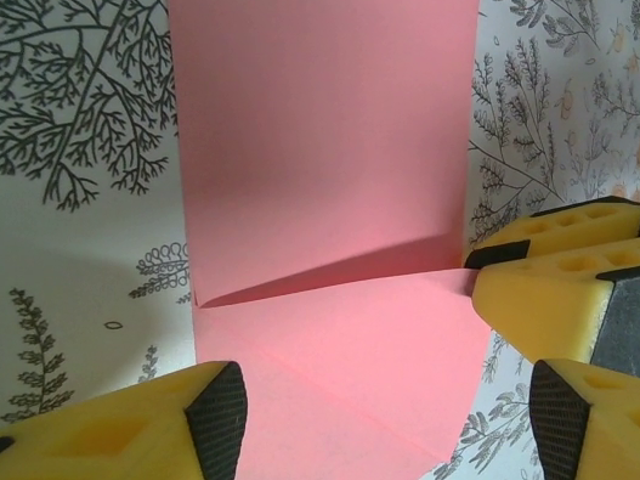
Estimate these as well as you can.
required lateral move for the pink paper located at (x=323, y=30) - Left.
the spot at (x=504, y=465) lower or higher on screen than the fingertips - Lower.
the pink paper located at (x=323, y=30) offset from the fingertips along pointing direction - 0.058 meters.
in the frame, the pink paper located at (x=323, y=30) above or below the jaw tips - Above.
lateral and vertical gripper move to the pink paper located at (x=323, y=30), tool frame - Left 0.016 meters, up 0.060 meters.
